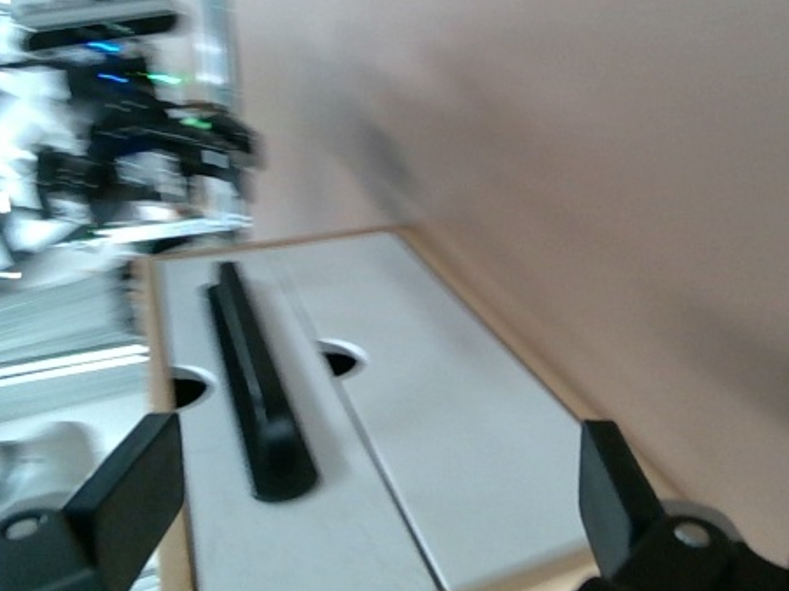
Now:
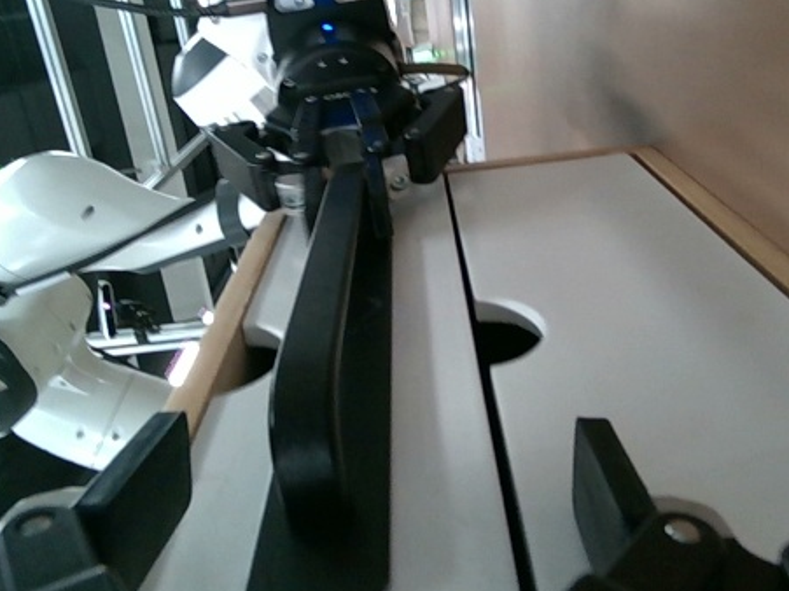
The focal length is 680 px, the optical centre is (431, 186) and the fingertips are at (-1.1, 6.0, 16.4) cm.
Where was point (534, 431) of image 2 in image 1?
[374, 410]
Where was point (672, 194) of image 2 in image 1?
[430, 271]
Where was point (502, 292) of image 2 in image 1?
[334, 335]
